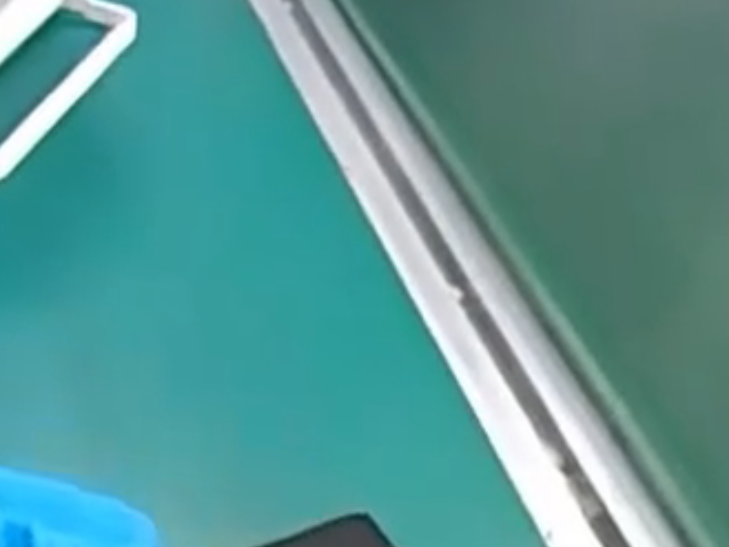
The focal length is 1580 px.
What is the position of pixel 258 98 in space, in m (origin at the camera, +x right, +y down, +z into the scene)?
(-0.047, -0.077, 0.698)

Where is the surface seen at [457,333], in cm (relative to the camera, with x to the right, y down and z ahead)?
(3.2, 2.1, 58.4)

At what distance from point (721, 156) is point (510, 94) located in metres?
0.106

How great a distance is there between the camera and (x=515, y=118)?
82.7cm

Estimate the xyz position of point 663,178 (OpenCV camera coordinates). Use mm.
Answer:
(142, -47, 801)

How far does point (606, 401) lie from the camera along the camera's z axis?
1.821 feet

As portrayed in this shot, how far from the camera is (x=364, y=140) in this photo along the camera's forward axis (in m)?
0.674

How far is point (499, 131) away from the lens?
826 millimetres

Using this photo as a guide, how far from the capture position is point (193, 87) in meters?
0.702

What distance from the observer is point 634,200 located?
2.615 ft

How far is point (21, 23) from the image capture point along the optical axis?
696mm

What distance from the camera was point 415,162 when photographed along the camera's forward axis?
2.152 ft

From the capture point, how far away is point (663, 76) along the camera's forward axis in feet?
2.682
